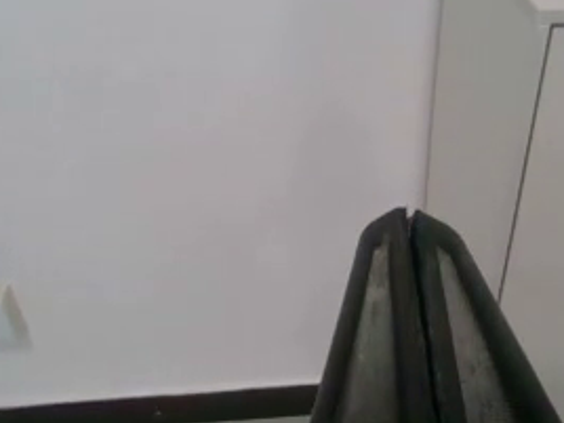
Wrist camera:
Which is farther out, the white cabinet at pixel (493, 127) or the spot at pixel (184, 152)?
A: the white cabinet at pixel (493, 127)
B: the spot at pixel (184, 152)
B
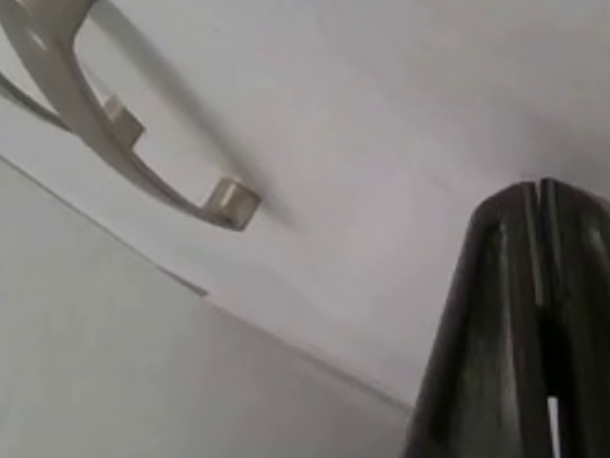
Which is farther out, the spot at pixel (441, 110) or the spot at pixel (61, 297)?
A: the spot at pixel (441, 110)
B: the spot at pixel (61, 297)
B
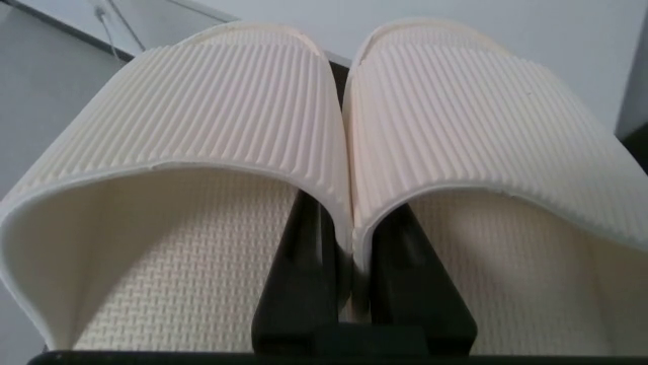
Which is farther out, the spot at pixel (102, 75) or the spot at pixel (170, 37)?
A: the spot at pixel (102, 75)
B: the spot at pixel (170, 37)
A
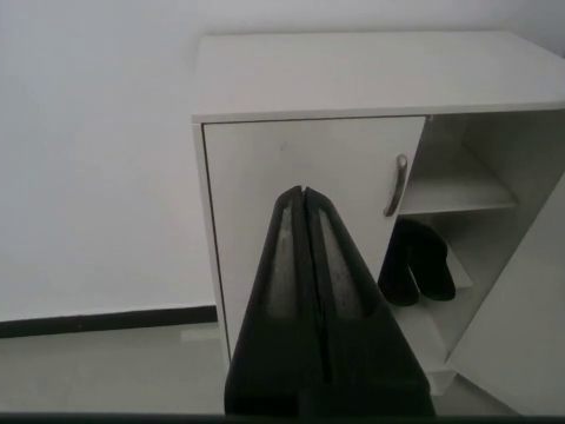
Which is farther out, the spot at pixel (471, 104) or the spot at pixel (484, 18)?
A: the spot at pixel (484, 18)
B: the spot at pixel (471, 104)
A
